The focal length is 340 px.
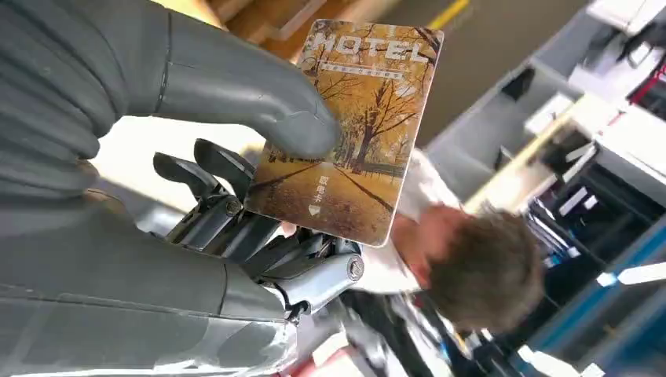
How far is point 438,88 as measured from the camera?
397 mm

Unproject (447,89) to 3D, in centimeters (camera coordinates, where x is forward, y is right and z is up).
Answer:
(39.0, 13.1, 11.7)

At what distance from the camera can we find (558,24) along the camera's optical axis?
1.209ft

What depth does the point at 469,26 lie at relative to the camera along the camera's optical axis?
1.407 ft

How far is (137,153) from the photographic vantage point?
0.421 meters

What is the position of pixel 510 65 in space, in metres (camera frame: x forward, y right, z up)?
(0.369, 0.193, 0.137)

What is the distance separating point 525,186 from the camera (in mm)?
2703

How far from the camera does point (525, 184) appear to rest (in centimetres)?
271.1

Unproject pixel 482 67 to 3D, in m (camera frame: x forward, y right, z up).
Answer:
(0.385, 0.170, 0.141)

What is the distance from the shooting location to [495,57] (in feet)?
1.257

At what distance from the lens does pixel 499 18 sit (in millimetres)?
413

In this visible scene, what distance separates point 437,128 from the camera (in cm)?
36.8
